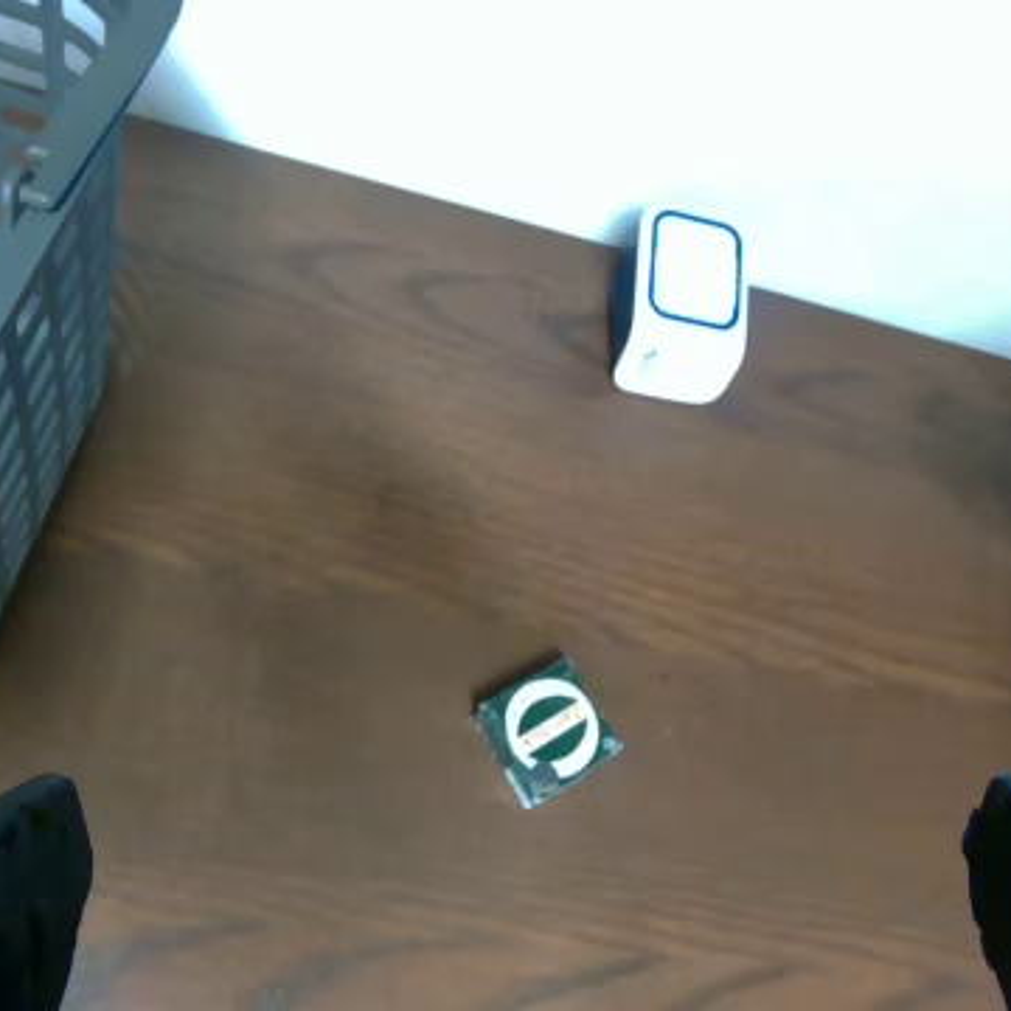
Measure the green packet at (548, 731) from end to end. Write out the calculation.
True span: about 6.5 cm
Edge pixels: (497, 761), (595, 705)
Span in pixels = sqrt((595 - 497)^2 + (761 - 705)^2) = 113 px
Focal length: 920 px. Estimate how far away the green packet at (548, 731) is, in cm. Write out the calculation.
Depth = focal length * true span / span in pixels = 920 * 6.5 / 113 = 52.9 cm
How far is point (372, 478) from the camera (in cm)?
59.1
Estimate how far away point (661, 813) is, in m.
0.540
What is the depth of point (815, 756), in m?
0.588
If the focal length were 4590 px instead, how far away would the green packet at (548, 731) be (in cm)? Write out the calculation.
Depth = focal length * true span / span in pixels = 4590 * 6.5 / 113 = 264.0 cm
